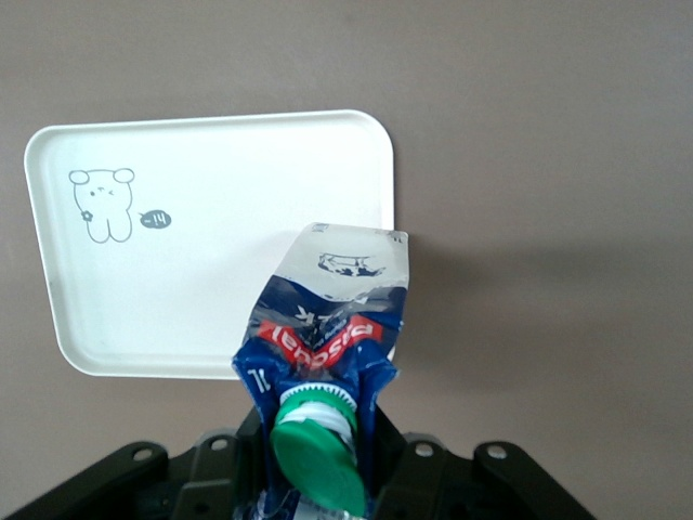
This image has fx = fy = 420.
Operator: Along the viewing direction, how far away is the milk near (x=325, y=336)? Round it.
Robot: ~14 cm
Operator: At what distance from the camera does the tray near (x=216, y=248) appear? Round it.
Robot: ~37 cm
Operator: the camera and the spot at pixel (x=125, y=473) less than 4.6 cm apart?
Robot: no
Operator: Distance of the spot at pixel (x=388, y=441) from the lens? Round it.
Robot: ~12 cm
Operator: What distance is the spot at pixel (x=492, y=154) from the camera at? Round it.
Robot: ~32 cm
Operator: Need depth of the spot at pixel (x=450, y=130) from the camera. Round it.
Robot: ~32 cm
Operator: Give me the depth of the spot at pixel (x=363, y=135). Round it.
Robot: ~32 cm
